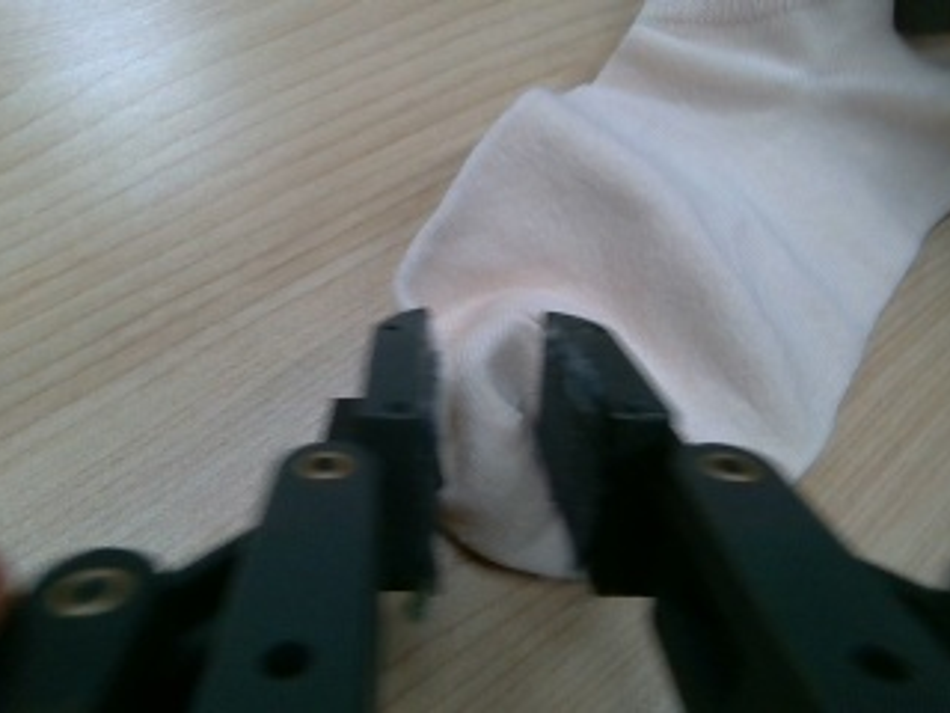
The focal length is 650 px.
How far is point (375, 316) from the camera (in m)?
0.119
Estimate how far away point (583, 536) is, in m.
0.080
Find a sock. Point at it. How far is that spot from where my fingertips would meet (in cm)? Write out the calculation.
Where the fingertips would meet: pixel (480, 393), depth ~ 11.2 cm
Sock: pixel (699, 200), depth ~ 13.0 cm
Forward = object depth - fingertip depth = 13.0 - 11.2 = 1.8 cm
Right of the fingertips ~ 4.6 cm
Down from the fingertips ~ -3.8 cm
Straight-line distance = sqrt(forward**2 + right**2 + down**2) = sqrt(1.8**2 + 4.6**2 + (-3.8)**2) = 6.2 cm
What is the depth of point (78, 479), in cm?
10.0
